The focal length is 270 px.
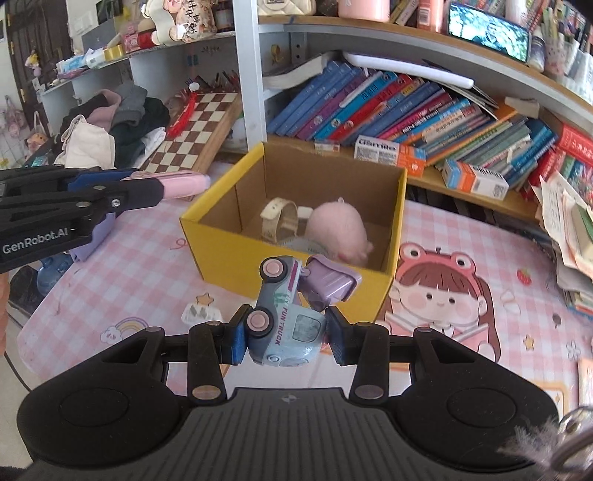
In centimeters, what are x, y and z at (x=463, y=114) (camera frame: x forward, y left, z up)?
(42.5, -35.4, 26.5)

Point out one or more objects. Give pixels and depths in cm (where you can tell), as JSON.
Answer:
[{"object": "white plug", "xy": [200, 312], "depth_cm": 29.3}, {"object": "pink plush", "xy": [339, 227], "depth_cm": 35.6}, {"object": "box", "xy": [222, 236], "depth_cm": 28.9}, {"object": "cream strap", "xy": [280, 218]}, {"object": "light-blue toy truck", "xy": [283, 318], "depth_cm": 11.8}]

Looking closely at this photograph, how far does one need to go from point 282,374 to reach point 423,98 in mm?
538

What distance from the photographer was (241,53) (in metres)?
0.425

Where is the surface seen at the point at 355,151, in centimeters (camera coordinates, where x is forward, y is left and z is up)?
(56.6, -14.9, 20.8)

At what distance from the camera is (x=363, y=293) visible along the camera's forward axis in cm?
26.5

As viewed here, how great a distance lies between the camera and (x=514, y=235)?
43.6cm

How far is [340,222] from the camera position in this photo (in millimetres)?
360

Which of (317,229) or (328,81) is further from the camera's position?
(328,81)

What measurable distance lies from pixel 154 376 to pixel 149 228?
0.473 m

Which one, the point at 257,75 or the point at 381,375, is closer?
the point at 381,375

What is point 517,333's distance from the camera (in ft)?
0.957

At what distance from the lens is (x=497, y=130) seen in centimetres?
40.4

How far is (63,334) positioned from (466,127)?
82.2 cm

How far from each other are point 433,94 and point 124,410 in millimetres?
590

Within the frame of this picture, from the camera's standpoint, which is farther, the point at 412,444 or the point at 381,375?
the point at 381,375

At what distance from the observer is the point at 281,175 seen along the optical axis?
1.535 ft

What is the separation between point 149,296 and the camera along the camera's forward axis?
36.8 centimetres
